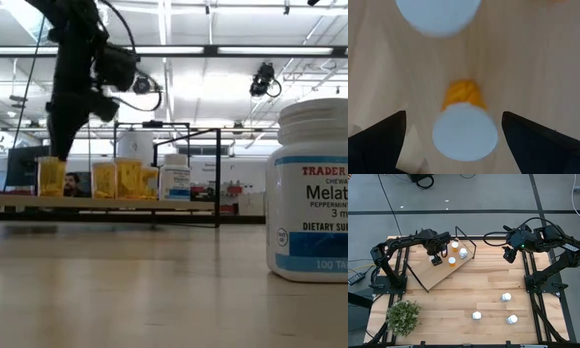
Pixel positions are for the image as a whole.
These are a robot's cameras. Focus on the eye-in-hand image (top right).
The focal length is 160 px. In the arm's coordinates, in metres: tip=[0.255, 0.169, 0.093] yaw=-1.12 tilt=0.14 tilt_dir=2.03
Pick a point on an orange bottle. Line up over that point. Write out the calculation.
Orange bottle: at (464, 127)
Spot straight below the gripper: (458, 120)
Error right in the image ≈ 0.005 m
Error up in the image ≈ -0.004 m
Image right, in the arm's axes = (cos(yaw), sin(yaw)) = (cos(-1.12), sin(-1.12)) = (0.436, -0.900)
Image up, in the arm's axes = (-sin(yaw), cos(yaw)) = (0.900, 0.436)
Move = error right × image right + error up × image up = 0.005 × (0.436, -0.900) + (-0.004) × (0.900, 0.436) = (-0.001, -0.006) m
New position = tip + move = (0.255, 0.169) + (-0.001, -0.006) = (0.254, 0.163) m
Distance to move = √((-0.001)² + (-0.006)²) = 0.006 m
Lined up before the move (within 0.02 m)? 0.006 < 0.02, so yes
